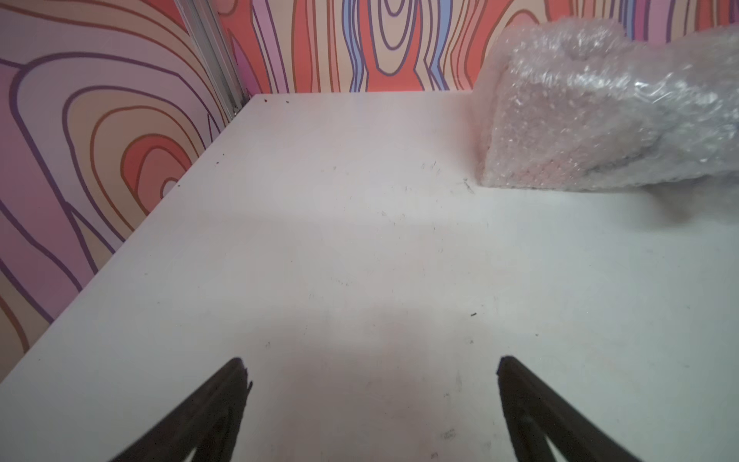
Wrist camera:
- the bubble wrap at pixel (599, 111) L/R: right
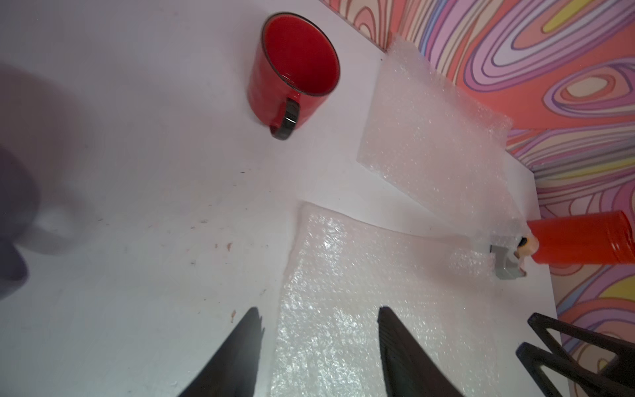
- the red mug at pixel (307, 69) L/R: left
